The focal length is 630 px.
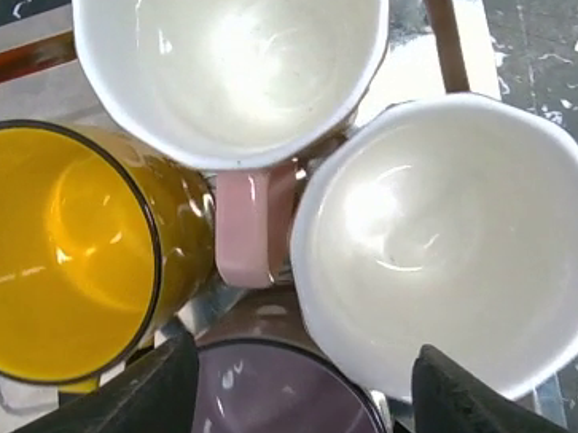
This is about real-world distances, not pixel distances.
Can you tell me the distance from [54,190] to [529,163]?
202 mm

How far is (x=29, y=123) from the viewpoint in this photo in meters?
0.20

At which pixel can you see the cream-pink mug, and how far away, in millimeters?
(228, 15), 235 millimeters

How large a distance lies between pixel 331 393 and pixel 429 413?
163 millimetres

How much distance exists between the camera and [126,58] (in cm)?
17.4

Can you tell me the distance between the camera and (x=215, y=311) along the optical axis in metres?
0.29

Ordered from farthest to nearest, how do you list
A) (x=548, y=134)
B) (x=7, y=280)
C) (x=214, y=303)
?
(x=214, y=303) → (x=7, y=280) → (x=548, y=134)

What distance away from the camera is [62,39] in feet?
0.90

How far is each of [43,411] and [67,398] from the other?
10.2 centimetres

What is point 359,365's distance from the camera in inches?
6.35

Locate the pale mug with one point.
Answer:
(456, 247)

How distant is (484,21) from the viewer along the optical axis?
250 millimetres

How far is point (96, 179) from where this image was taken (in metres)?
0.28

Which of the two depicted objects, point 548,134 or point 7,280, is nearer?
point 548,134

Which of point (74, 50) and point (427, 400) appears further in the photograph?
point (74, 50)

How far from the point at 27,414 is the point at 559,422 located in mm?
254

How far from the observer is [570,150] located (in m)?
0.15

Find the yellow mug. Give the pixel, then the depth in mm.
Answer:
[34,253], 263 mm

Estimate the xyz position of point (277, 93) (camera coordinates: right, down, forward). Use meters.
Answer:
(-0.004, -0.050, 0.264)

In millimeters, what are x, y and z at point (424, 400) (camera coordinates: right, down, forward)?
(28, 38, 126)
